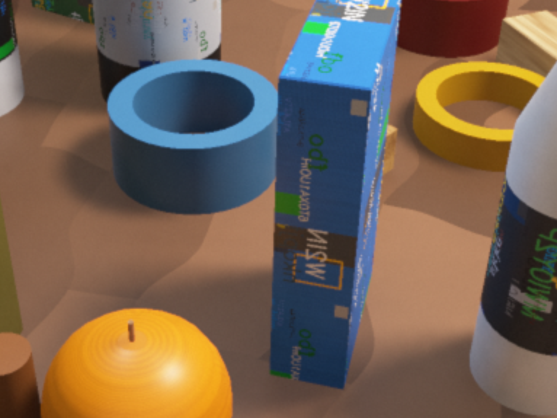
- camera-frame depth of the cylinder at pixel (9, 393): 417 millimetres.
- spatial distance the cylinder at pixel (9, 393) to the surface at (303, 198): 151 millimetres.
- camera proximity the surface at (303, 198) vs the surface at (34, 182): The surface at (303, 198).
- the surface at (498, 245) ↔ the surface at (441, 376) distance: 84 millimetres.
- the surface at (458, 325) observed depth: 519 millimetres.
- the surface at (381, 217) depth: 590 millimetres.
